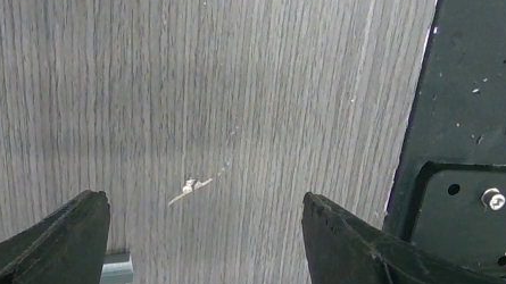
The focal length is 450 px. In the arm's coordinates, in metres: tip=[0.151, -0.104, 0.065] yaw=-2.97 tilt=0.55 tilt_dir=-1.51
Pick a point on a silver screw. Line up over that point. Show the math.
Silver screw: at (494, 199)
Going straight down, the gripper lands at: (196, 148)
Error right in the image ≈ 0.152 m
Error up in the image ≈ -0.032 m
Image right, in the arm's axes = (cos(yaw), sin(yaw)) = (cos(-2.97), sin(-2.97)) = (-0.985, -0.171)
Image up, in the arm's axes = (-sin(yaw), cos(yaw)) = (0.171, -0.985)
Move = error right × image right + error up × image up = 0.152 × (-0.985, -0.171) + (-0.032) × (0.171, -0.985) = (-0.155, 0.006) m
Goal = tip + move = (0.151, -0.104) + (-0.155, 0.006) = (-0.004, -0.098) m
Distance to move = √((-0.155)² + 0.006²) = 0.155 m
Already lined up (within 0.02 m)? 0.155 ≥ 0.02, so no
